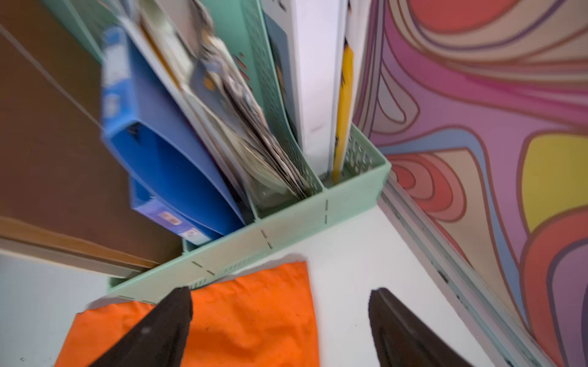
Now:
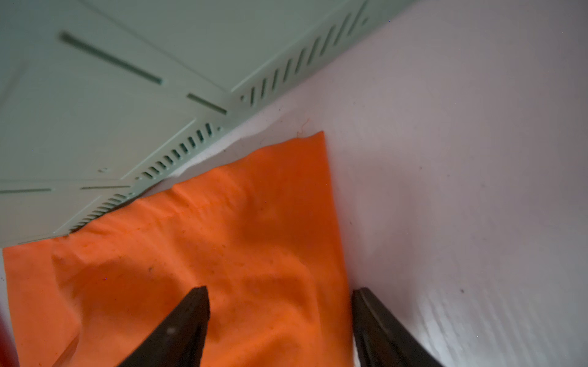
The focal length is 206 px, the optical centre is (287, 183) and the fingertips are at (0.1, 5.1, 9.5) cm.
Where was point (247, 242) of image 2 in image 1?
[272, 309]
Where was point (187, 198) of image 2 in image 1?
[244, 284]
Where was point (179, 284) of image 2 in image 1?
[227, 335]
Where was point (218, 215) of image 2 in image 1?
[259, 294]
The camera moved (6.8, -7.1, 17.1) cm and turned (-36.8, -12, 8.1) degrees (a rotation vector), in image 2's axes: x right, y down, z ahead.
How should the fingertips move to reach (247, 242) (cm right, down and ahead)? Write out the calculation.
Same point in image 1: (272, 309)
Lens distortion: small, but non-square pixels can throw off triangulation
Depth by eye ≈ 11.0 cm
Right of the camera ≈ -2.1 cm
Down from the camera ≈ 2.9 cm
Offset = (right, down, depth) − fingertips = (-2.1, 2.9, 11.0) − (0.1, 5.1, 9.5) = (-2.2, -2.2, 1.5) cm
Would closing now pinch that exact spot? no
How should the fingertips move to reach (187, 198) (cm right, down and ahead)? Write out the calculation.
Same point in image 1: (244, 284)
Lens distortion: small
With the camera's turn undone = (244, 284) rotated by (36.8, 12, -8.1) degrees = (295, 145)
Parallax in x = 295 − 187 = 108 px
Pixels from centre = 295 − 287 = 8 px
Depth = (focal length × move right − pixels from centre × move ahead) / parallax = (206 × 6.8 − 8 × 17.1) / 108 = (1400.8 − 136.8) / 108 = 1264 / 108 = 11.7 cm
Right of the camera = (x − centre x) × depth / focal length = (187 − 287) × 11.7 / 206 = -5.7 cm
Down from the camera = (y − centre y) × depth / focal length = (198 − 183) × 11.7 / 206 = 0.9 cm
Offset = (right, down, depth) − fingertips = (-5.7, 0.9, 11.7) − (0.1, 5.1, 9.5) = (-5.8, -4.2, 2.2) cm
Would closing now pinch that exact spot? no
